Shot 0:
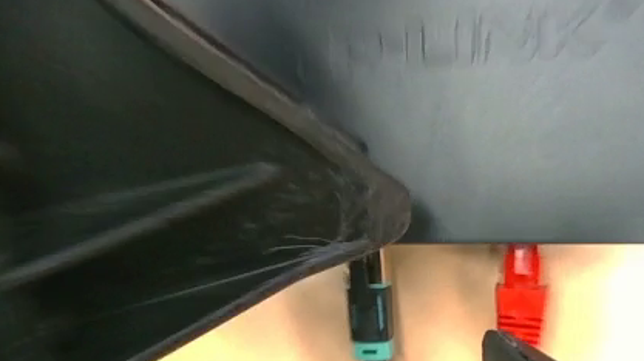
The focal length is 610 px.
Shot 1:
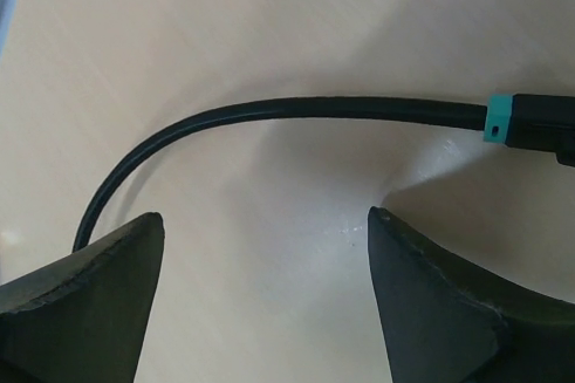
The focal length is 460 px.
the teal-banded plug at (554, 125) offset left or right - right: 71mm
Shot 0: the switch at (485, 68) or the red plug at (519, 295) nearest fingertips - the red plug
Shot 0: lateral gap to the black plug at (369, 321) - right: 15mm
